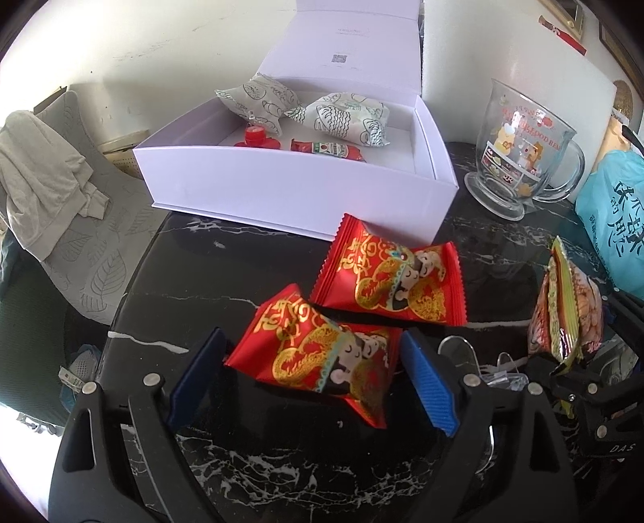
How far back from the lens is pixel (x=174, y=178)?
Somewhere near 152 mm.
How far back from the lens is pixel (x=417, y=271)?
Somewhere near 123 mm.
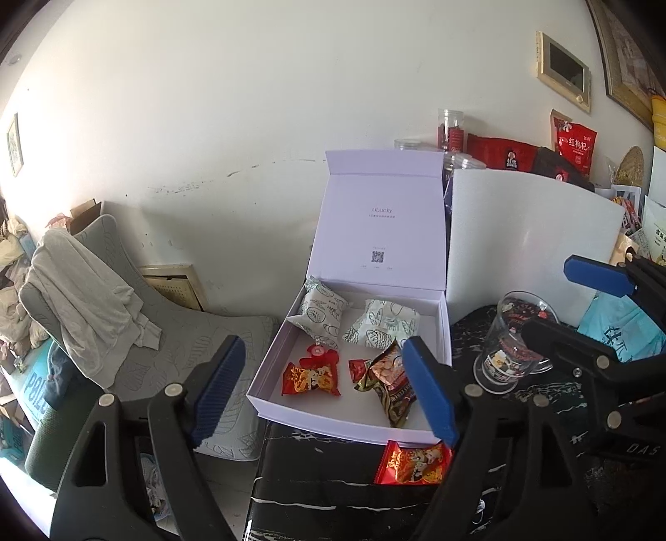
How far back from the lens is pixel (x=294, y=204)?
Somewhere near 636 mm.
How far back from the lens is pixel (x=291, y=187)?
Somewhere near 611 mm.
